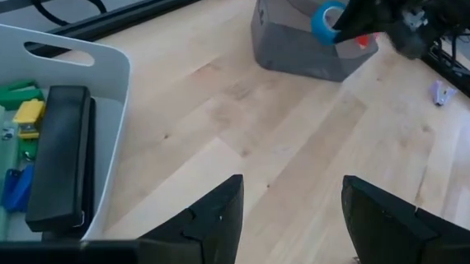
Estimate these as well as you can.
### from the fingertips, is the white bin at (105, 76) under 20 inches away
yes

